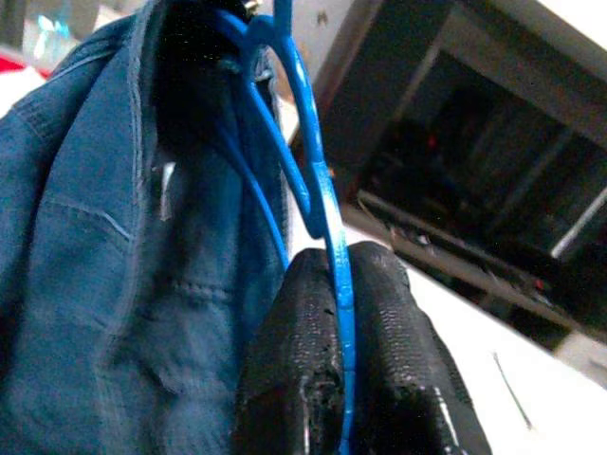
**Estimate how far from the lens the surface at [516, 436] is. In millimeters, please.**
Depth: 463 millimeters.

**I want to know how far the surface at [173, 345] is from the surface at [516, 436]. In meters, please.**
Roughly 0.471 meters in a straight line.

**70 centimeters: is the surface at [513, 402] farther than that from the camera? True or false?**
False

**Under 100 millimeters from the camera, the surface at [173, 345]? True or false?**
False

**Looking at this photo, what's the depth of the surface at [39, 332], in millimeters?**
The camera is 165 millimeters from the surface at [39, 332].

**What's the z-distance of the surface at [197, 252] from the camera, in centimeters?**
The surface at [197, 252] sits about 18.7 centimeters away.

